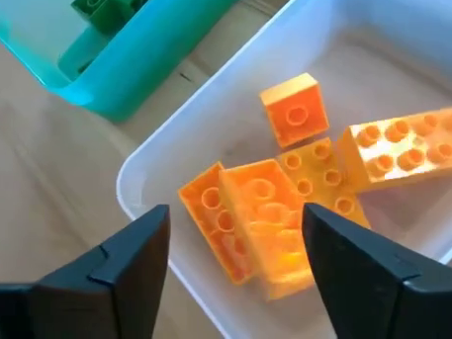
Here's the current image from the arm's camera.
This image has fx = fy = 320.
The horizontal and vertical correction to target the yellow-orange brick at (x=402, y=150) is 8.8cm right and 0.4cm up.
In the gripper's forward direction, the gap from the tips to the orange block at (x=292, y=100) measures 9.0cm.
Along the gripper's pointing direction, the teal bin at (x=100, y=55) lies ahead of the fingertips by 10.5cm.
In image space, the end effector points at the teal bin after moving up.
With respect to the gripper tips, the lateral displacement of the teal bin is 7.6cm left.
